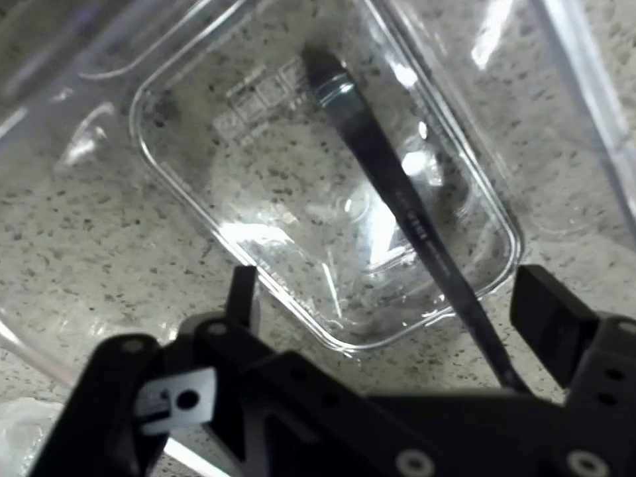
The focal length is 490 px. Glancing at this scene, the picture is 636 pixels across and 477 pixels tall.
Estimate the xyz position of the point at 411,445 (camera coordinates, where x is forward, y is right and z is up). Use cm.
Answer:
(7.4, 1.4, -3.1)

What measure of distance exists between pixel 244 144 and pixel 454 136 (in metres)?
0.075

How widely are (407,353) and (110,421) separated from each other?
0.576ft

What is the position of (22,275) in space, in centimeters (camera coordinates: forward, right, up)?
(20.5, -12.8, -1.6)

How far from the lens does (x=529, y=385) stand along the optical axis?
0.255 meters

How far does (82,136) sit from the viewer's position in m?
0.170

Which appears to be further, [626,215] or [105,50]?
[626,215]

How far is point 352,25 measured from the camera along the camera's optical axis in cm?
15.2

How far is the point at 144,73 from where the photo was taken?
0.158m

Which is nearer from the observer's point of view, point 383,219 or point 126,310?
point 383,219

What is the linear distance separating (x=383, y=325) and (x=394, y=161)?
0.279 ft

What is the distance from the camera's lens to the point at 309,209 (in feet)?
0.625

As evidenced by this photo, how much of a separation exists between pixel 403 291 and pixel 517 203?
0.194 ft

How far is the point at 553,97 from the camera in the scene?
168 millimetres

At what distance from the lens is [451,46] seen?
0.157 metres

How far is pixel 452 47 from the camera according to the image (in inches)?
6.21

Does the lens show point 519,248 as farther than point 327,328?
No

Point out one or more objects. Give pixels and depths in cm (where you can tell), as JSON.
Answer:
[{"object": "clear plastic container", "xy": [275, 192]}, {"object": "slim dark utensil", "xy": [405, 200], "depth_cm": 18.8}]
